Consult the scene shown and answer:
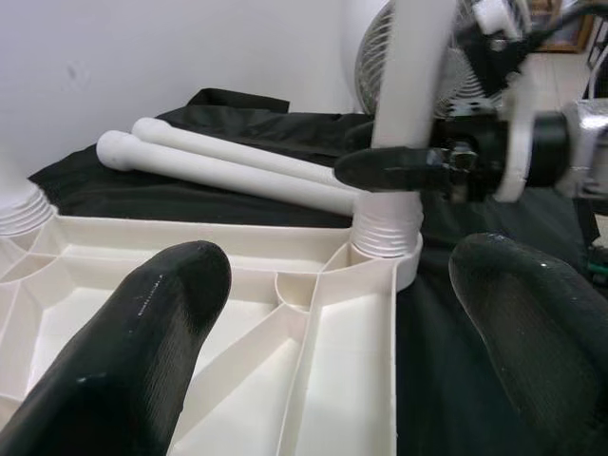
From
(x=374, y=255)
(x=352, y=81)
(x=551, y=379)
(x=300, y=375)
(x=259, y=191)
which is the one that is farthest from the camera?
(x=352, y=81)

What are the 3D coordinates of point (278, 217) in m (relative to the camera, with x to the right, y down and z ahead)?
(-0.023, -0.010, 0.362)

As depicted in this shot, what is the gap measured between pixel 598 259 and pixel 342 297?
0.19 metres

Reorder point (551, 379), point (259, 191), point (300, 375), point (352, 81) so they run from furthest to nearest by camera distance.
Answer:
1. point (352, 81)
2. point (259, 191)
3. point (300, 375)
4. point (551, 379)

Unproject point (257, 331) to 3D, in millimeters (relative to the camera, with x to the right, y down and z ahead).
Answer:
(-28, 63, 234)

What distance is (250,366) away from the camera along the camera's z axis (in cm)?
22.6

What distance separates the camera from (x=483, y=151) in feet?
0.72

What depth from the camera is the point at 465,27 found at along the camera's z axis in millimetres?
199

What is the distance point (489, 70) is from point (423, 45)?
0.124ft

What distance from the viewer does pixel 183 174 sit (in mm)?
409

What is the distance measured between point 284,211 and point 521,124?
0.21m

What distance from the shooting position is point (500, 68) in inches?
7.93

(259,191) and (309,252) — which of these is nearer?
(309,252)

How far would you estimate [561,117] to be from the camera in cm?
21.8

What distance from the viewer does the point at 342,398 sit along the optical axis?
0.21m

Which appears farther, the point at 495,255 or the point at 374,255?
the point at 374,255

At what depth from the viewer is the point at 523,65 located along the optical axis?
20.1 centimetres

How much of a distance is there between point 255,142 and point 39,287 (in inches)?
11.49

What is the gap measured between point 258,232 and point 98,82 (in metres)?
0.34

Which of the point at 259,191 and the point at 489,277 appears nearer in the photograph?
the point at 489,277

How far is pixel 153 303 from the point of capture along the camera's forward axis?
2.63 inches

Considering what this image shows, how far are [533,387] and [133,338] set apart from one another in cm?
7.1

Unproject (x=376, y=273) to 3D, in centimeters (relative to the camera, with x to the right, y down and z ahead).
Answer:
(5.0, 3.2, 26.6)
